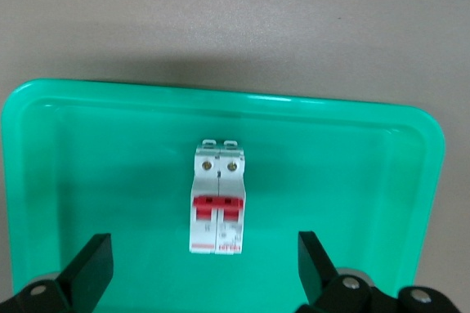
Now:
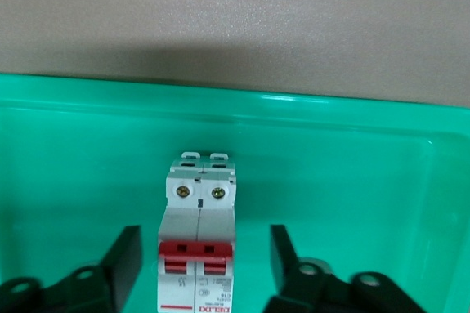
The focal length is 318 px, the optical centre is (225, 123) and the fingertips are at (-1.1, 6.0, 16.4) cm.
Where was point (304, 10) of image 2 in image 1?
[294, 34]
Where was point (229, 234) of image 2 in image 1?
[241, 193]
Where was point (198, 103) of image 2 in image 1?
[217, 102]
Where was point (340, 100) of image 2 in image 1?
[322, 100]
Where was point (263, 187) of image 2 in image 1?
[264, 167]
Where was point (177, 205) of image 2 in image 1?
[202, 175]
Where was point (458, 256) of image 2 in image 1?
[411, 215]
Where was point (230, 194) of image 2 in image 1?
[240, 167]
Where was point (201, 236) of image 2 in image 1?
[221, 194]
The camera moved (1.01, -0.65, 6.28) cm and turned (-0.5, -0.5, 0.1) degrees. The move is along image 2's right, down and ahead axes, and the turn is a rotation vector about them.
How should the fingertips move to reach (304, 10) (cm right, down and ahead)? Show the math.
Same point in image 1: (294, 34)
Lens distortion: small
Without the rotation = (294, 34) rotated by (0.5, 0.5, -0.1) degrees = (297, 31)
Disparity in y = 31 − 10 = 21 px
Pixels from centre = 31 − 123 = -92 px
Depth = (focal length × move down − pixels from centre × move ahead) / disparity = (318 × (-0.65) − (-92) × 6.28) / 21 = (-206.7 − (-577.76)) / 21 = 371.06 / 21 = 17.7 cm
Right of the camera = (x − centre x) × depth / focal length = (304 − 225) × 17.7 / 318 = 4.4 cm
Down from the camera = (y − centre y) × depth / focal length = (10 − 123) × 17.7 / 318 = -6.3 cm
Offset = (right, down, depth) − fingertips = (4.4, -6.3, 17.7) − (-1.1, 6.0, 16.4) = (5.5, -12.3, 1.3) cm
Is that point where the fingertips would close? no
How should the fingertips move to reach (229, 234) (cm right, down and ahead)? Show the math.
Same point in image 1: (241, 193)
Lens distortion: small
Without the rotation = (241, 193) rotated by (0.5, 0.5, -0.1) degrees = (244, 190)
Disparity in y = 190 − 234 = -44 px
Pixels from centre = 190 − 123 = 67 px
Depth = (focal length × move down − pixels from centre × move ahead) / disparity = (318 × (-0.65) − 67 × 6.28) / (-44) = (-206.7 − 420.76) / (-44) = -627.46 / (-44) = 14.3 cm
Right of the camera = (x − centre x) × depth / focal length = (229 − 225) × 14.3 / 318 = 0.2 cm
Down from the camera = (y − centre y) × depth / focal length = (234 − 123) × 14.3 / 318 = 5.0 cm
Offset = (right, down, depth) − fingertips = (0.2, 5.0, 14.3) − (-1.1, 6.0, 16.4) = (1.3, -1.0, -2.1) cm
Is that point where the fingertips would close? maybe
